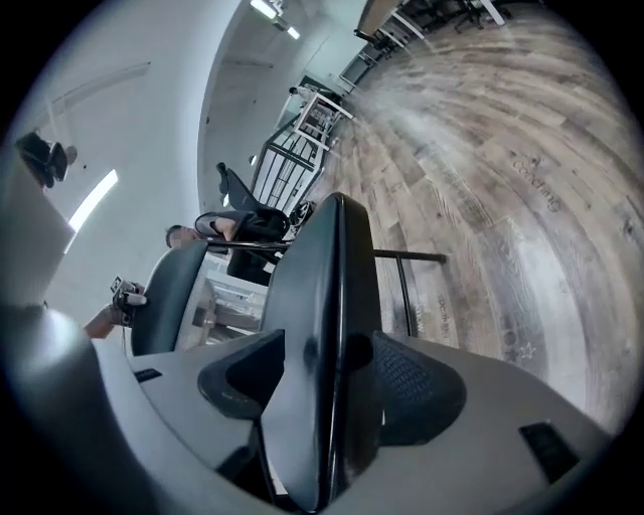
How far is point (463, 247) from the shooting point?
1.131 ft

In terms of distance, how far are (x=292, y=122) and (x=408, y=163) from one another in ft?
11.683

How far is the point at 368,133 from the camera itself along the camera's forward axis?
1178mm

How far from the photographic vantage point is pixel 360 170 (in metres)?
1.064

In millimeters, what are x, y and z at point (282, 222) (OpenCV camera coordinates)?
(-347, -295, 1193)

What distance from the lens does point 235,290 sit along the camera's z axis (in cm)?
78.9

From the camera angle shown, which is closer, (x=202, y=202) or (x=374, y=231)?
(x=374, y=231)

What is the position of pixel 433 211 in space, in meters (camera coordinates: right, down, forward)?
(0.386, -0.169, 0.464)

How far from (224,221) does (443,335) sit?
1215mm

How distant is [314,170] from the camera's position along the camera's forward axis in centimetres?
230.4

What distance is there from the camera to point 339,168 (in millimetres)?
1508

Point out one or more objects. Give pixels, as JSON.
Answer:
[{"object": "seat panel", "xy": [317, 302]}]

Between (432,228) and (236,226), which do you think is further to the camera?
(236,226)

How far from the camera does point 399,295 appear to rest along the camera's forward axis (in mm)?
497

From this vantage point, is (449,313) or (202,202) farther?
(202,202)

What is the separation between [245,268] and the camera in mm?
904

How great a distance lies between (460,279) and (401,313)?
0.705ft

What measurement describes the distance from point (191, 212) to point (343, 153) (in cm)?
396.8
